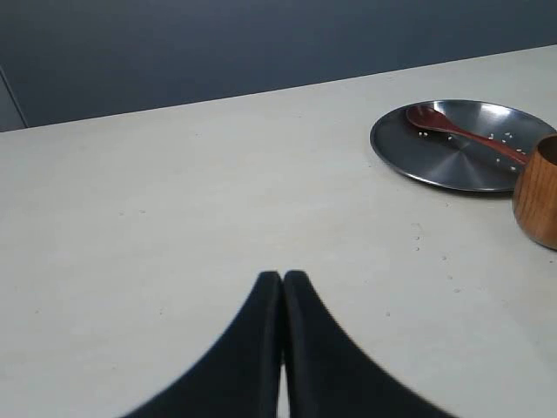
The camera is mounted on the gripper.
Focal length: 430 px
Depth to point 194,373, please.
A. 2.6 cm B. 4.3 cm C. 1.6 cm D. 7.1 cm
D
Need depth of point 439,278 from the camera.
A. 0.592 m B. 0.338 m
B
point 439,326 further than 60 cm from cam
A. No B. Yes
A
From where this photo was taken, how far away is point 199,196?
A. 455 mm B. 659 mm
A
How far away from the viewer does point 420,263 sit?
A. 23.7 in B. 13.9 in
B
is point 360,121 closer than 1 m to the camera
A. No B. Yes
B
